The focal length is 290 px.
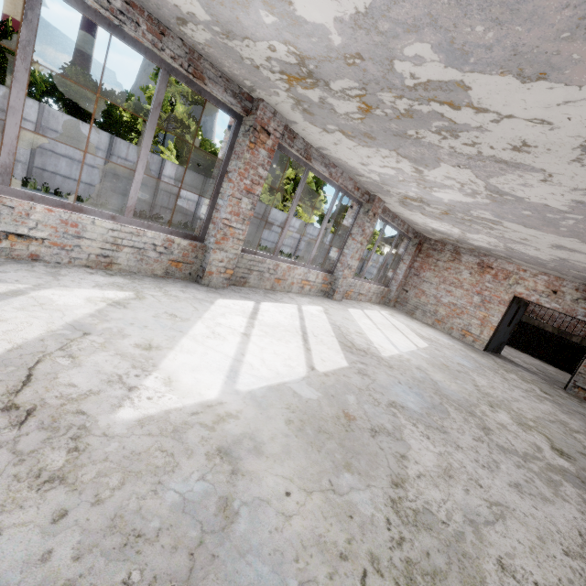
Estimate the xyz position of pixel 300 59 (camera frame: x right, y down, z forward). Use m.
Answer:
(0.08, -2.50, 3.15)

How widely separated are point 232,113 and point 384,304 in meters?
9.66

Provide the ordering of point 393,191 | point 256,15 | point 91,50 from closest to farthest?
point 256,15 < point 393,191 < point 91,50

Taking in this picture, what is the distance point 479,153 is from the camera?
3.62 metres

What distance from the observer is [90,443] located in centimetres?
166

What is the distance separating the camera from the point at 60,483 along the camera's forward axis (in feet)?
4.64

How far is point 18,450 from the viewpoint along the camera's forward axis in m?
1.49

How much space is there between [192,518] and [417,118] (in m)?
4.17

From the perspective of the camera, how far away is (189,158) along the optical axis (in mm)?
20172

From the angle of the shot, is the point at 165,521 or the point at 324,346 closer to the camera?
the point at 165,521

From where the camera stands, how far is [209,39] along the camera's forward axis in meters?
3.48

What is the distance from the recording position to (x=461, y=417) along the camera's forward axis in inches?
159

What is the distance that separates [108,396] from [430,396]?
4151 mm

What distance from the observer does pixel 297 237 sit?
95.2 feet

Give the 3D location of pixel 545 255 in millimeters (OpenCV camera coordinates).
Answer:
(6363, -935, 7391)

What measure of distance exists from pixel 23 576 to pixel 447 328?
40.7ft

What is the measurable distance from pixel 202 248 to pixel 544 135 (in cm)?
470

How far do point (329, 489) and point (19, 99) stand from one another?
469 cm

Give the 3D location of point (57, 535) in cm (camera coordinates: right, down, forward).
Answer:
(-99, 102, 123)

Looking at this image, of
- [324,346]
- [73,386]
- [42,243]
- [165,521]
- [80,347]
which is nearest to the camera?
[165,521]

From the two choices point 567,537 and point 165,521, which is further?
point 567,537

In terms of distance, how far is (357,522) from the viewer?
184 cm

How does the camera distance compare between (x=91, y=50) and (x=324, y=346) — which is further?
(x=91, y=50)
